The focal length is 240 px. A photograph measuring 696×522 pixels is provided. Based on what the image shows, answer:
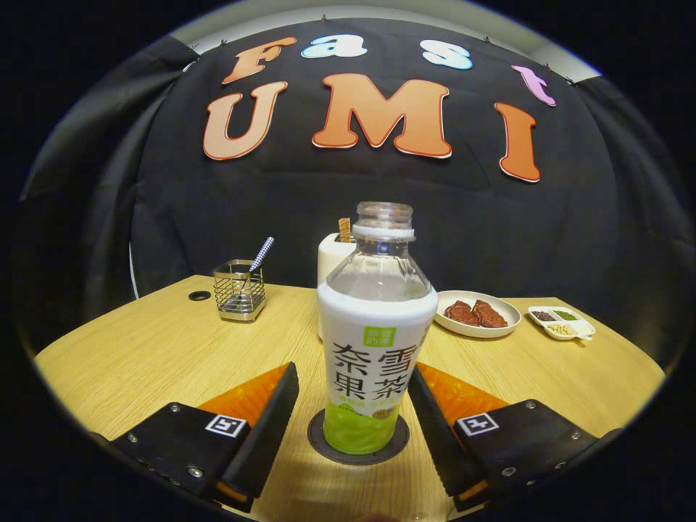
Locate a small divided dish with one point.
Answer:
(562, 322)

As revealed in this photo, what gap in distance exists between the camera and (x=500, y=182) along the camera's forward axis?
50.4cm

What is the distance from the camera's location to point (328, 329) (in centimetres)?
9.7

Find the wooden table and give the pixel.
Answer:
(159,348)

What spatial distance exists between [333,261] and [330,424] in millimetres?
196

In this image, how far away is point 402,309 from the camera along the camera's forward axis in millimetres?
84

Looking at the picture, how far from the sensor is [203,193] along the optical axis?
59.2 centimetres

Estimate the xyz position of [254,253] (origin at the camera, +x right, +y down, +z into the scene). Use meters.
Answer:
(-0.253, -0.025, 0.612)

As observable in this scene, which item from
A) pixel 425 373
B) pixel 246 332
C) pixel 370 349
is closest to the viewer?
pixel 370 349

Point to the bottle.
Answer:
(371, 341)

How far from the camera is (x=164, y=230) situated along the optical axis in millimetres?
630

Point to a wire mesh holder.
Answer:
[239,291]

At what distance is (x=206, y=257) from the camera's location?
637 mm

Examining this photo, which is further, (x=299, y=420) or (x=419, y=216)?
(x=419, y=216)

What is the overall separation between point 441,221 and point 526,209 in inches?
10.93

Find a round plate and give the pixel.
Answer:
(480,323)

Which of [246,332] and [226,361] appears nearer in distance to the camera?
[226,361]

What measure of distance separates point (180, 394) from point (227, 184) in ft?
1.987

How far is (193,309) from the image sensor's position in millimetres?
360

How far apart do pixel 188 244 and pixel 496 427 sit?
82.1 centimetres

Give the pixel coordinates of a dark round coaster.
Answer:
(359, 458)

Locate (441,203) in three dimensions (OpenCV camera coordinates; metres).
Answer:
(0.224, -0.162, 0.531)

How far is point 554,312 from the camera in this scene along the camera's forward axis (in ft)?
1.194
